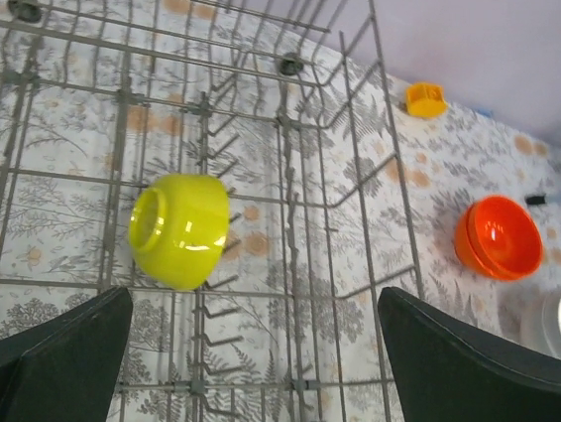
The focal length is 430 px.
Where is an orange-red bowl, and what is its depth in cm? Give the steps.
Position in the image: (496, 237)
Edge pixels: (484, 198), (524, 277)
Size in pixels = √((524 − 484)² + (277 − 198)²) = 89 px
Physical size ≈ 11.1 cm
Distance = focal length × physical size ÷ size in pixels = 430 × 11.1 ÷ 89 = 53.6 cm
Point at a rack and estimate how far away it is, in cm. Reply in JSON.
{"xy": [281, 66], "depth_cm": 59.6}
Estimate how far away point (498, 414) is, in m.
0.076
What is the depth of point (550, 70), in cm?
63.5
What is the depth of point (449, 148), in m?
0.668
